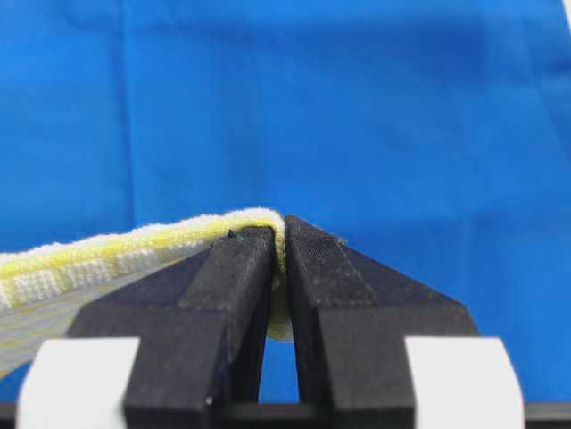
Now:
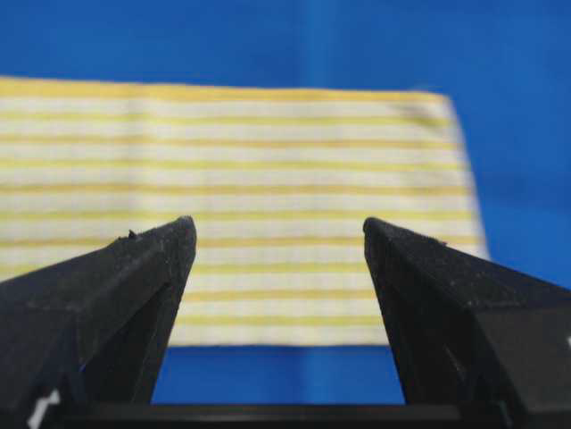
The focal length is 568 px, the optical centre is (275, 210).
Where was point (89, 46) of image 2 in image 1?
out of view
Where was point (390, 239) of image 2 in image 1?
on the gripper
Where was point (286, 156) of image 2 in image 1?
out of view
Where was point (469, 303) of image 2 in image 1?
on the gripper
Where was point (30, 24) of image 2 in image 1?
out of view
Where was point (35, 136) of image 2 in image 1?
out of view
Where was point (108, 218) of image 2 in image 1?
out of view
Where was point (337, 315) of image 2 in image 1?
out of view
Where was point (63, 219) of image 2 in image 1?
out of view
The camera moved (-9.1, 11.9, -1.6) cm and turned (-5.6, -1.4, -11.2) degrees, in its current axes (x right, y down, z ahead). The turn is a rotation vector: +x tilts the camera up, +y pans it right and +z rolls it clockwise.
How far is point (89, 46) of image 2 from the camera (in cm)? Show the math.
In image 1: out of view, so can't triangulate
Depth ≈ 30.3 cm
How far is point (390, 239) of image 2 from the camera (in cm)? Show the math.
In image 1: it moves with the camera, so can't triangulate
Depth ≈ 13.0 cm
